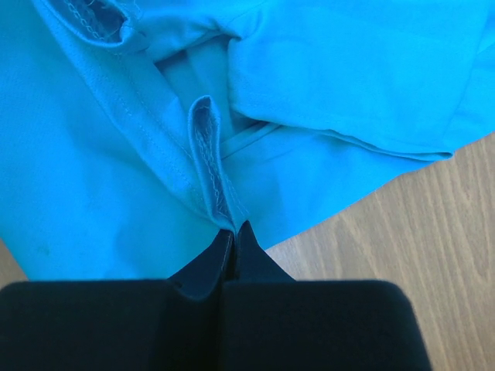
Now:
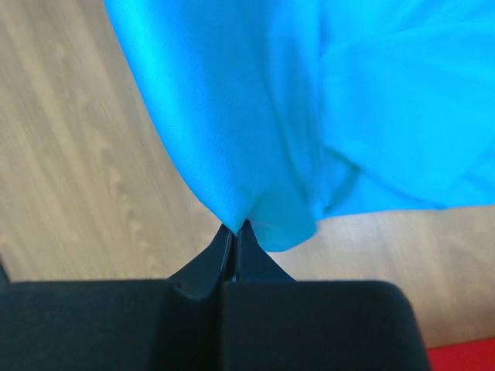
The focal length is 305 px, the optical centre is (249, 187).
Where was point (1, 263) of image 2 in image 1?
out of view
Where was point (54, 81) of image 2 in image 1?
out of view
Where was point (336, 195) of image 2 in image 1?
hidden
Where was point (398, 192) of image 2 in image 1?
hidden
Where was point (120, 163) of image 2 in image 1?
out of view
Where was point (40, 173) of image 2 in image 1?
out of view
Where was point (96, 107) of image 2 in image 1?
out of view
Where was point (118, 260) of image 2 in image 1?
out of view
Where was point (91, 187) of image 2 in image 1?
out of view
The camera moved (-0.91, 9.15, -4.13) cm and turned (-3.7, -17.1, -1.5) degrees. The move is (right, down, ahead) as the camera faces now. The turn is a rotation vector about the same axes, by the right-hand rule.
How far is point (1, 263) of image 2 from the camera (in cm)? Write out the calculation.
Match in image 1: out of view, so can't triangulate
Depth by eye ≈ 35.3 cm
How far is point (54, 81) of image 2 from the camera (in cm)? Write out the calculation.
Match in image 1: out of view, so can't triangulate
Depth by eye ≈ 28.9 cm
